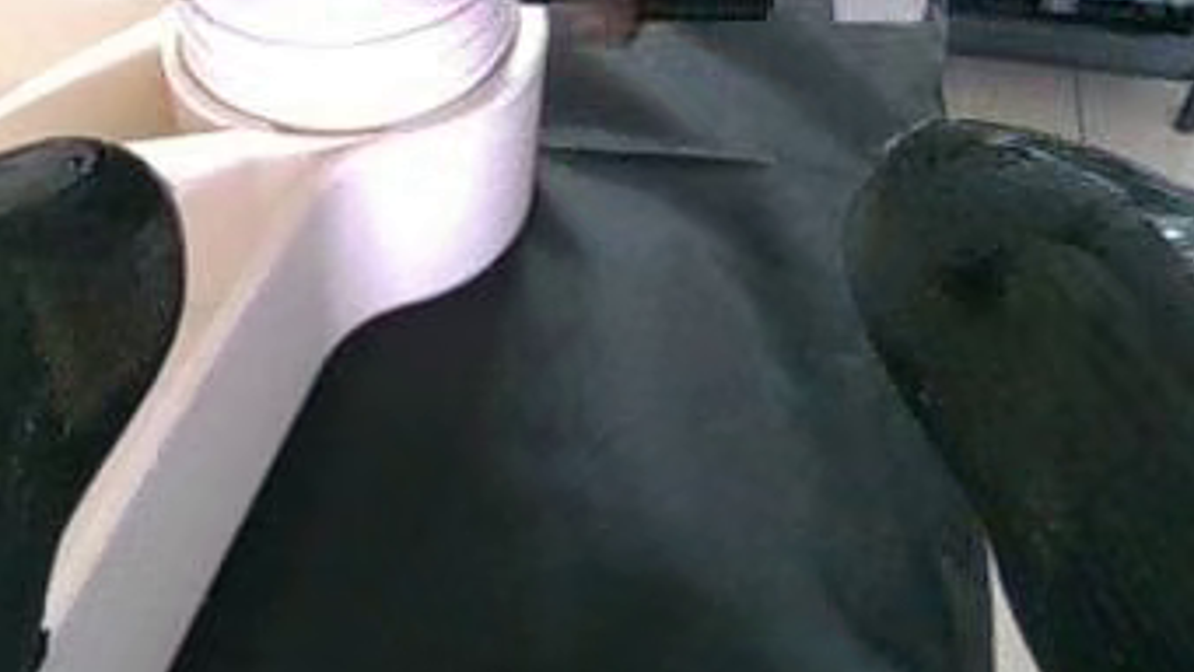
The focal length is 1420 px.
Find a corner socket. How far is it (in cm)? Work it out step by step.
Location: (344, 117)
Edge pixels: (166, 66), (508, 49)
Size in pixels = sqrt((508 - 166)^2 + (66 - 49)^2) = 342 px
Real size ≈ 5.3 cm
Depth = focal length * real size / size in pixels = 1420 * 5.3 / 342 = 22.0 cm
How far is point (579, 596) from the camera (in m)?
0.196
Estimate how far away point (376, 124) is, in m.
0.207
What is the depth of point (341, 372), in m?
0.229
